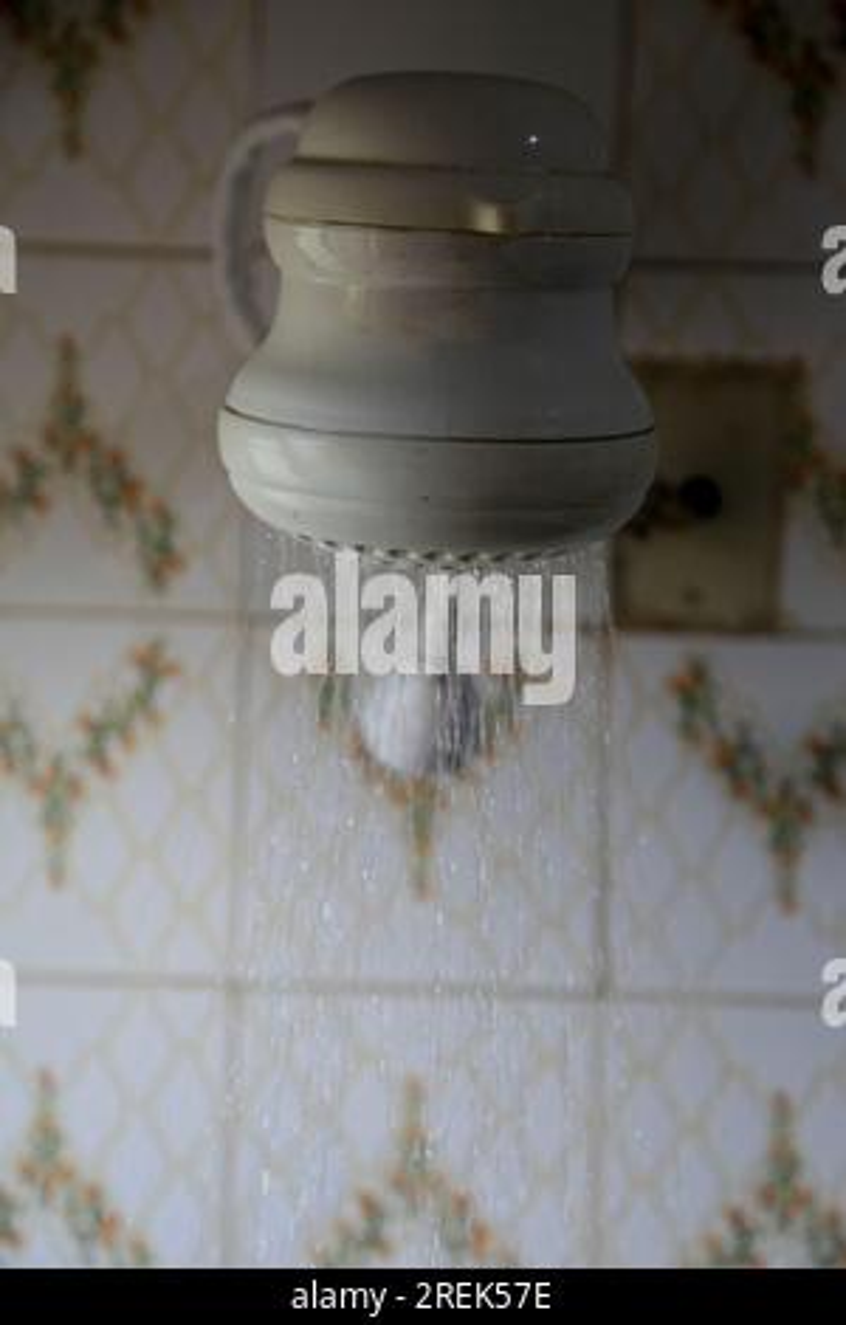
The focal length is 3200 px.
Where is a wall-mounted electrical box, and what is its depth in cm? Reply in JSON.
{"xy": [712, 497], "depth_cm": 128.3}
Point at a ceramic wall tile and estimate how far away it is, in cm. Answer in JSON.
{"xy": [421, 838], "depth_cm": 130.8}
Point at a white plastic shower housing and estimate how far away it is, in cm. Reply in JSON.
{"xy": [441, 328], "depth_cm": 110.3}
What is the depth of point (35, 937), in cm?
132.6
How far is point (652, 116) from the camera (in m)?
1.262
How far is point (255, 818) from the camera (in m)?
1.313
